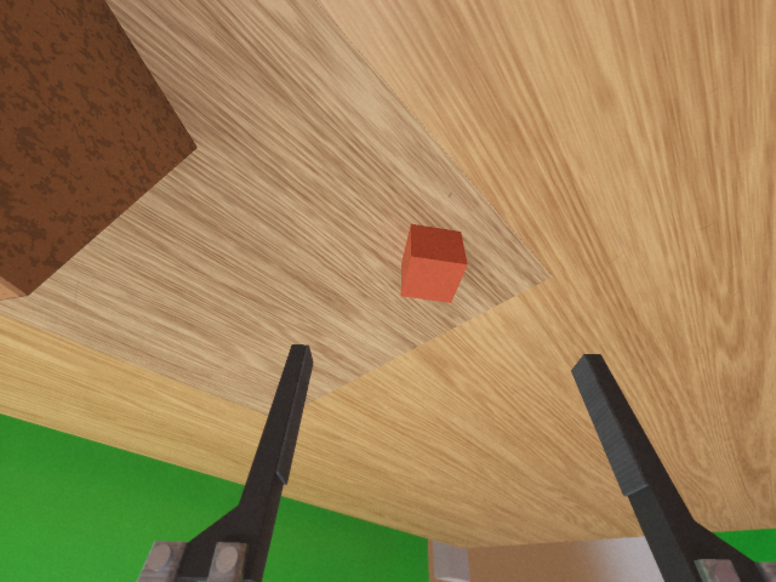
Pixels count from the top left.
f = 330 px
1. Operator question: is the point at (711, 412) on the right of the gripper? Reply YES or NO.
YES
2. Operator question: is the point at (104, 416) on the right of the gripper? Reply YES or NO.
NO
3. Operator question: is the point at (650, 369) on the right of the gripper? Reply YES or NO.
YES
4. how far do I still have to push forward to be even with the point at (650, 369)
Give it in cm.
6.8 cm
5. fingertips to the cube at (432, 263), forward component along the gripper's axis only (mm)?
44 mm
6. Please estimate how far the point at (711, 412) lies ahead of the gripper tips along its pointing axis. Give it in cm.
6.6 cm
